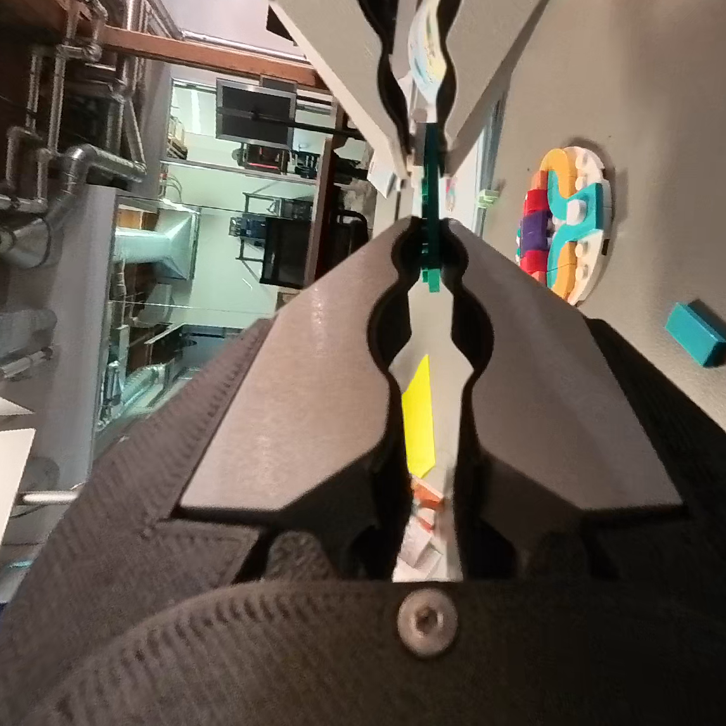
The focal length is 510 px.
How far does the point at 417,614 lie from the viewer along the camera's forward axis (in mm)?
56

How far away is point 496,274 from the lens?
0.104 metres

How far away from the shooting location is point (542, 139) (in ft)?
0.646

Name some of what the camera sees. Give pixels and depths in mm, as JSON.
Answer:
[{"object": "plate", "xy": [431, 193], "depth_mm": 132}, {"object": "round model", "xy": [564, 223], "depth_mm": 167}]

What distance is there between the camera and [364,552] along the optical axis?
0.858ft

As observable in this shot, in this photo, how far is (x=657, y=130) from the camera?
127 millimetres

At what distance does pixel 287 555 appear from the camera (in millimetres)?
66
